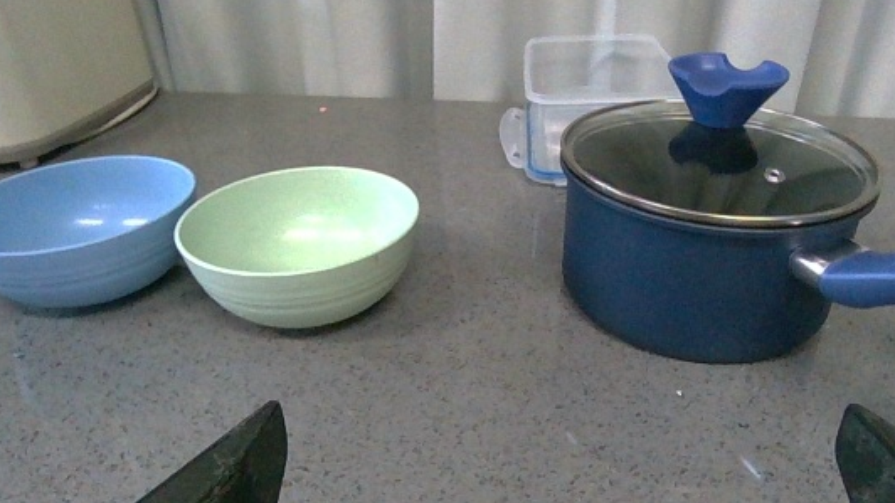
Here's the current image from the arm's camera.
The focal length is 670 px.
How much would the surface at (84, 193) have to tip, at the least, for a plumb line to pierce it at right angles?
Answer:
roughly 57°
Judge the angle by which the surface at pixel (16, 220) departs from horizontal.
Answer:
roughly 60°
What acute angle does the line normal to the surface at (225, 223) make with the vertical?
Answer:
roughly 63°
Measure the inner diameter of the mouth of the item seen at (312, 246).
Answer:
roughly 12.8 cm
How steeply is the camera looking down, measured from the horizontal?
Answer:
roughly 29°
